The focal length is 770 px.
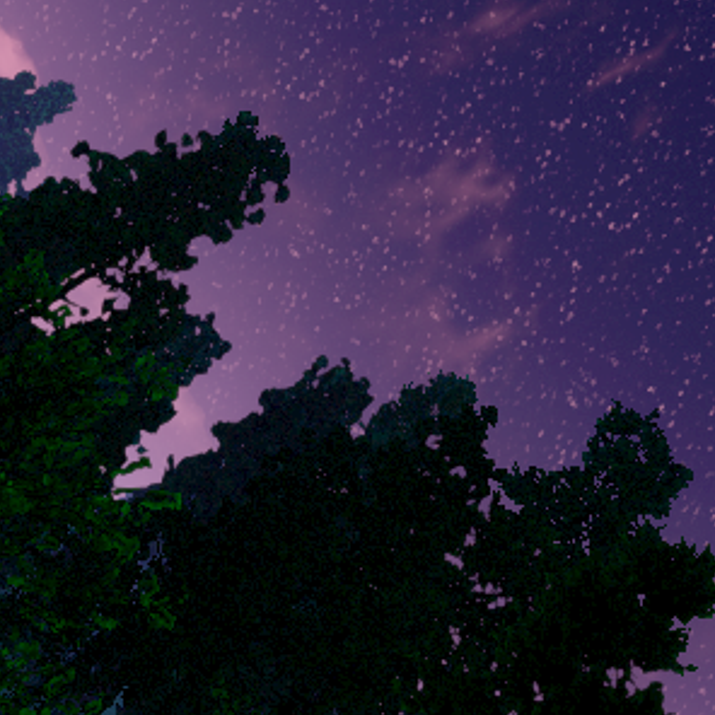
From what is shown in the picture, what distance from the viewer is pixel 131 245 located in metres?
68.4

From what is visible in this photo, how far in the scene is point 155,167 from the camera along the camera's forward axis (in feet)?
241

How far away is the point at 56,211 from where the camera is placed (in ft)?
226

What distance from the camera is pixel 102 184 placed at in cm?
7304

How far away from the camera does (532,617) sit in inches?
800

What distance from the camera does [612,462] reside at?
63.8 metres

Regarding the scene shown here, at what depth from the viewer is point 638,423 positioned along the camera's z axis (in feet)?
225
